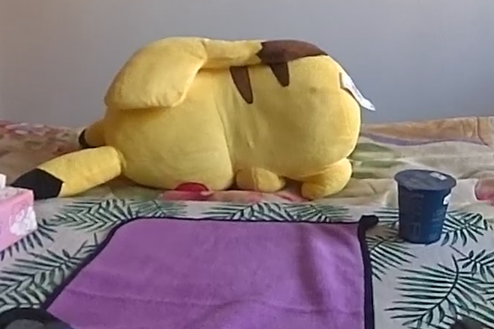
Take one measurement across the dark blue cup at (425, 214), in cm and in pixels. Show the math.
Real span: about 8.0 cm
Opposite edges: (425, 170), (425, 243)
Apparent span = 243 - 170 = 73 px
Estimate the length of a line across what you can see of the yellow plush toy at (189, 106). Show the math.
Real span: about 21.3 cm
Opposite edges: (189, 37), (189, 182)
Apparent span = 182 - 37 = 145 px
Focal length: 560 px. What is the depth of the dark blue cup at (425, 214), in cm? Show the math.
Distance = focal length * real span / apparent span = 560 * 8.0 / 73 = 61.4 cm
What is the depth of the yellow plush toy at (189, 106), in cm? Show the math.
Distance = focal length * real span / apparent span = 560 * 21.3 / 145 = 82.3 cm
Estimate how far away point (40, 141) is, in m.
1.024
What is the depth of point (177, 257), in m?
0.550
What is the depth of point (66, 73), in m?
1.884
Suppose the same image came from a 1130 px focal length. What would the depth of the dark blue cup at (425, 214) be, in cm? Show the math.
Distance = focal length * real span / apparent span = 1130 * 8.0 / 73 = 123.8 cm
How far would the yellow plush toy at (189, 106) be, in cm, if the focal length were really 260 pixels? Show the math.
Distance = focal length * real span / apparent span = 260 * 21.3 / 145 = 38.2 cm
